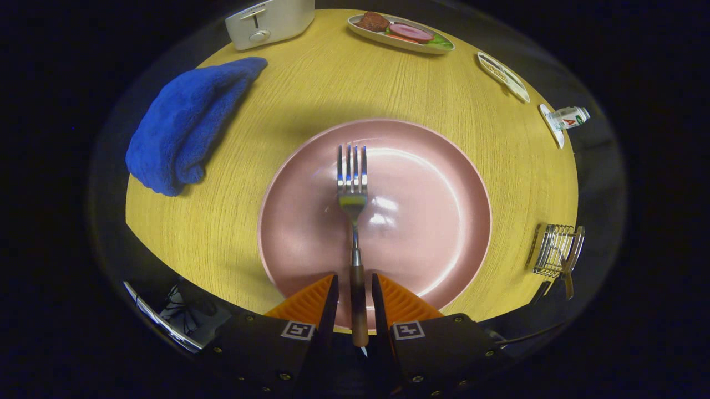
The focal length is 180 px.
Depth estimate for pixel (343, 238), please.
Options: 6.9 cm | 14.9 cm | 68.3 cm | 31.9 cm
Answer: 14.9 cm
Depth estimate for the metal fork at (352, 188), please.
Options: 28.7 cm | 14.5 cm
Answer: 14.5 cm
Depth estimate for pixel (238, 241), please.
Options: 14.1 cm | 7.0 cm
Answer: 14.1 cm
Depth estimate for pixel (428, 323), please.
Options: 9.0 cm | 6.1 cm
Answer: 6.1 cm
